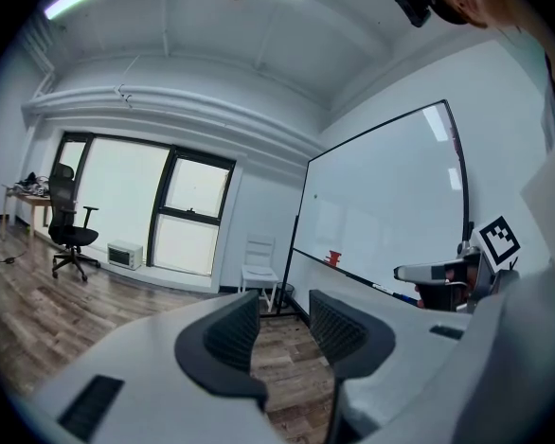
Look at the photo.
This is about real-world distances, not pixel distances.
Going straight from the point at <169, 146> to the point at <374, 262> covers 2.60 meters.
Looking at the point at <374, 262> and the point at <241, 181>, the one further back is the point at <241, 181>.
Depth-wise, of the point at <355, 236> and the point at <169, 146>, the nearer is the point at <355, 236>.
